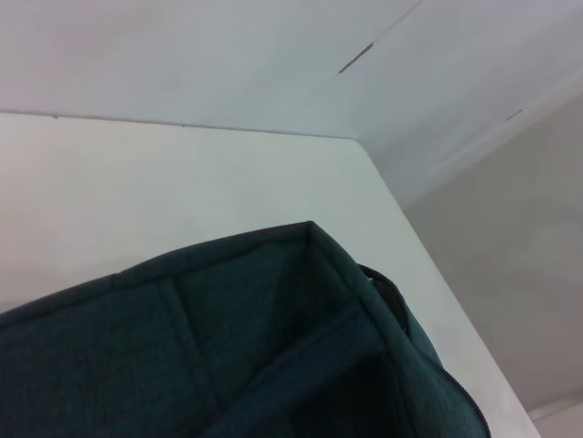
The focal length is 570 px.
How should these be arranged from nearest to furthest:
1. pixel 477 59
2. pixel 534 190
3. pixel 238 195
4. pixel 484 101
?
1. pixel 238 195
2. pixel 477 59
3. pixel 484 101
4. pixel 534 190

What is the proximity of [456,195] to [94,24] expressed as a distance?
144.1 cm

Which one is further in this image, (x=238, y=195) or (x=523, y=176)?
(x=523, y=176)

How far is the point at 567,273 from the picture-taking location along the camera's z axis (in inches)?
61.69

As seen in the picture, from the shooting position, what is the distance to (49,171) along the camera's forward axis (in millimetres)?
381

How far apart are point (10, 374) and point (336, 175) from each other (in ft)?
1.641

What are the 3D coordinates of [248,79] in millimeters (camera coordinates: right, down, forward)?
(-38, -122, 506)

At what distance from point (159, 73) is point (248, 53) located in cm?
7.7

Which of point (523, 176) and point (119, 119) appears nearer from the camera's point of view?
point (119, 119)

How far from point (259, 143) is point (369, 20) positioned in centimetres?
17.1

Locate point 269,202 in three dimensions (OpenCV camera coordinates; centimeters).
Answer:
(-2.2, -1.6, 56.8)

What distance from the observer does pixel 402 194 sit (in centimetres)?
145.8

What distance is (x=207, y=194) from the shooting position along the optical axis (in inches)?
19.57

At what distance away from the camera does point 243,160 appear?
1.871 feet

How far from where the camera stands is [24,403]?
0.869 feet

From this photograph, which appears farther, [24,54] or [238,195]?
[238,195]

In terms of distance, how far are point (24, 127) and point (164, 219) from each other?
4.53 inches

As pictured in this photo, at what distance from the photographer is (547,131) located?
1536 millimetres

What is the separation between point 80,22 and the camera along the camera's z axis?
1.116 feet

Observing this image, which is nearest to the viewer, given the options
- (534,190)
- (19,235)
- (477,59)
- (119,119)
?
(19,235)

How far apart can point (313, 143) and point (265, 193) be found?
0.552ft

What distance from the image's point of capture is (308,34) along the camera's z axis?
1.590 ft

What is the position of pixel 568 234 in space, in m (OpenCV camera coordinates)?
(0.738, 0.042, 1.551)
